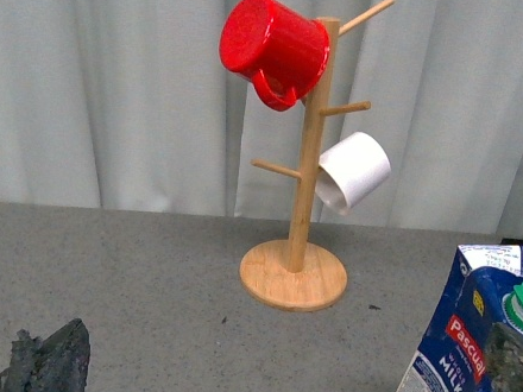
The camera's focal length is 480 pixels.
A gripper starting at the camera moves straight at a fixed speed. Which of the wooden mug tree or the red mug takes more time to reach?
The wooden mug tree.

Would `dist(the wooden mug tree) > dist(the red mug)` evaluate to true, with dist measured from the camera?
Yes.

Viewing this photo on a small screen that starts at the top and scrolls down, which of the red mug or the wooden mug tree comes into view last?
The wooden mug tree.

